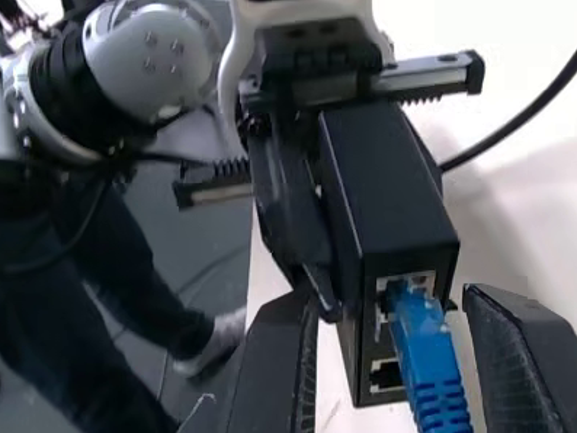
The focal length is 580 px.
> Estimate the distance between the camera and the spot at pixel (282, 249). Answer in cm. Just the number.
13.2
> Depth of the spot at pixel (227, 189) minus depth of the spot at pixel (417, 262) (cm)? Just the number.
7.2
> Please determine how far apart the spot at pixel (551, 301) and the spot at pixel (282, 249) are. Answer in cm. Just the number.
13.1
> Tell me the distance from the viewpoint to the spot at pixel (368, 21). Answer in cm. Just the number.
16.3
